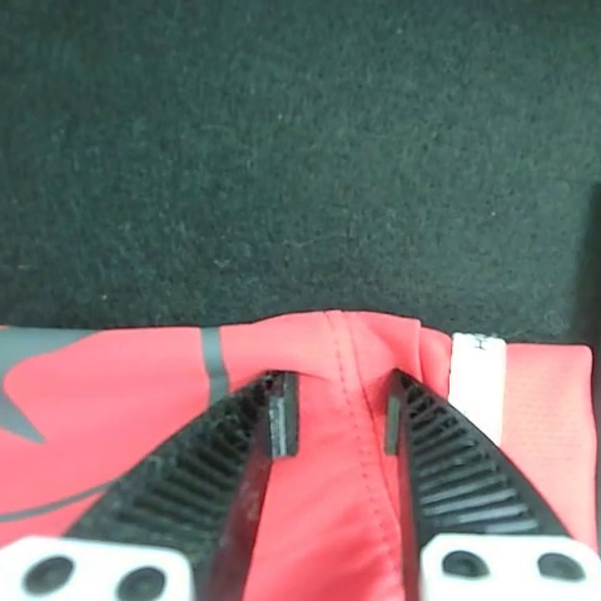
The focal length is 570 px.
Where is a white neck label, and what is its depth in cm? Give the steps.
Position in the image: (477, 377)
Edges: (450, 387), (504, 390)
Apparent size = sqrt((504 - 450)**2 + (390 - 387)**2) = 54 px
Actual size ~ 1.2 cm
Distance = focal length * actual size / apparent size = 570 * 1.2 / 54 = 12.7 cm
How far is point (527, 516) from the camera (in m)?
0.086
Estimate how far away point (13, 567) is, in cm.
7.2
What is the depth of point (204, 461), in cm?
9.8
